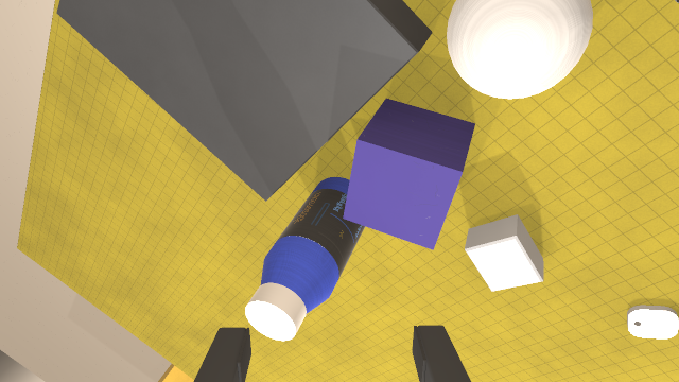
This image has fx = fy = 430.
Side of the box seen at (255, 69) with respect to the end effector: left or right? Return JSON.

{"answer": "left"}

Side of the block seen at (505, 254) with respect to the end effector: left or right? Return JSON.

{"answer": "right"}

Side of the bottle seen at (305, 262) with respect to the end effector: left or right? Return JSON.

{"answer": "left"}

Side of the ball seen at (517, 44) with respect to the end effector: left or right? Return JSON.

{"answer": "right"}

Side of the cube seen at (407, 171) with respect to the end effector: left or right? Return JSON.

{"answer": "right"}

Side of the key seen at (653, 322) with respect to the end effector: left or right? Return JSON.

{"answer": "right"}

